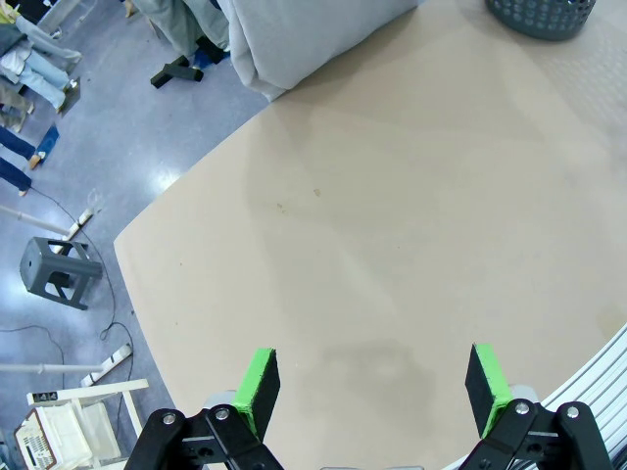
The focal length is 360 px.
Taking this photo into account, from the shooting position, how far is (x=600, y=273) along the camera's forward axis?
0.341 metres

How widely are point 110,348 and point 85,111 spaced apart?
72.42 inches

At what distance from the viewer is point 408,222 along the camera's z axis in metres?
0.441

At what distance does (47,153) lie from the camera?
2.359 m

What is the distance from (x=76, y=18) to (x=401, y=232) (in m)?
4.822

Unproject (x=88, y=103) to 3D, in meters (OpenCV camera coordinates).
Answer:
(-1.775, -1.081, 2.275)

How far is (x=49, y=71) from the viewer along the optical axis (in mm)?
2162

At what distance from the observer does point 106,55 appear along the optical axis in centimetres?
238.5

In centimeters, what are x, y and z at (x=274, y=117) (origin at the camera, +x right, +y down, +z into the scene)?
(-6.0, -19.7, 54.6)

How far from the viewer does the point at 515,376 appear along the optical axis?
355 millimetres

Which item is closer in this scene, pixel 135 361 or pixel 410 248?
pixel 410 248

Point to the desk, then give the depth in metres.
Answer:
[391, 214], 0.451 metres

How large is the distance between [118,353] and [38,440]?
682 mm

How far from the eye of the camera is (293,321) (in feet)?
1.519

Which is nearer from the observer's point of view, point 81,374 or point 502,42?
point 502,42

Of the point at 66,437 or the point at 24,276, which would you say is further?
the point at 24,276

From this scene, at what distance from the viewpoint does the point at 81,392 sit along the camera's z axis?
4.088ft

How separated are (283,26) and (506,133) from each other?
33.6 cm
